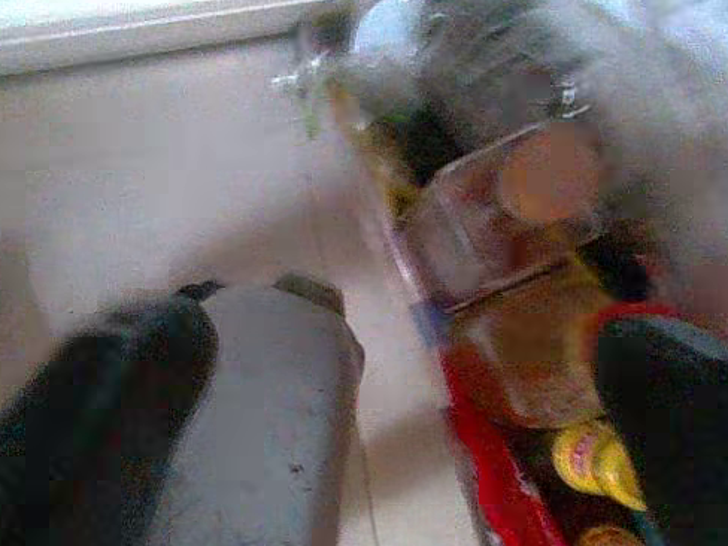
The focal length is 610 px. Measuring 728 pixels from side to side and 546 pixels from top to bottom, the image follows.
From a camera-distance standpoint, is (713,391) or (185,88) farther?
(185,88)

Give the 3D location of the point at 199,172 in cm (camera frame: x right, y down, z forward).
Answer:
(-15.8, -9.6, 58.1)

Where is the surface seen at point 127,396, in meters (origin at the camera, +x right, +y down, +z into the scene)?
(-0.028, 0.014, 0.070)

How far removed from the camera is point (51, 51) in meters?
0.558

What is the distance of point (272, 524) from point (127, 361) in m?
0.051

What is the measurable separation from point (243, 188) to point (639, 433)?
52.7cm

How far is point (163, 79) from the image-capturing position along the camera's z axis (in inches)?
22.44

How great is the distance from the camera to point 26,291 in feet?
1.874

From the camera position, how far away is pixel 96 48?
0.562 meters

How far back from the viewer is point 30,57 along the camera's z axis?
557 mm

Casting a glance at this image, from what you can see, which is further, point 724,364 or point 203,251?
point 203,251

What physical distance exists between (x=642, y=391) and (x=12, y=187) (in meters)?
0.616

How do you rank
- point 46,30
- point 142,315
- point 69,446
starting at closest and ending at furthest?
1. point 69,446
2. point 142,315
3. point 46,30

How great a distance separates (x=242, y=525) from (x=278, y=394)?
52mm

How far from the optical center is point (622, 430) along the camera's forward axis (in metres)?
0.096

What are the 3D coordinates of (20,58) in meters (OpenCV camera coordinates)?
(-0.317, -0.197, 0.557)

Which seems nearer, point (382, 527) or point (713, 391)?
point (713, 391)

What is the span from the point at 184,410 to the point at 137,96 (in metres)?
0.546

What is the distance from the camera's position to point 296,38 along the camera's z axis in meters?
0.570

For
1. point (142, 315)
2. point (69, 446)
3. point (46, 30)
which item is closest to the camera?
point (69, 446)

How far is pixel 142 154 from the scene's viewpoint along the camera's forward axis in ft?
1.892

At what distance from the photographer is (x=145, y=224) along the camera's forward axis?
1.902 ft

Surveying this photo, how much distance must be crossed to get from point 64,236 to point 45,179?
5.6 centimetres
